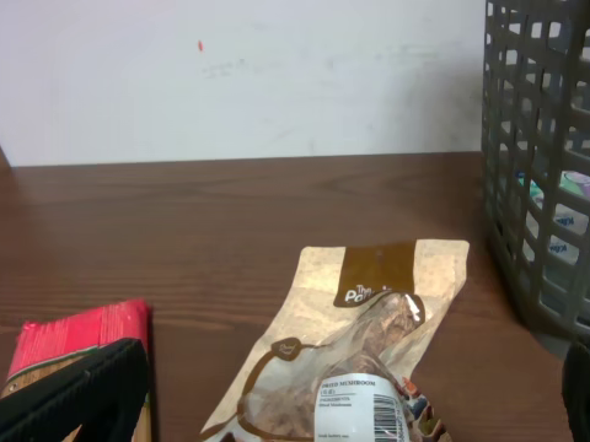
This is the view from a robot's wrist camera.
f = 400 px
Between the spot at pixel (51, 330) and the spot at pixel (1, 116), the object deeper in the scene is the spot at pixel (1, 116).
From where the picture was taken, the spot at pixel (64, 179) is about 639 millimeters away.
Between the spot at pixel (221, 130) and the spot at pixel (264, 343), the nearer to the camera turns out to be the spot at pixel (264, 343).
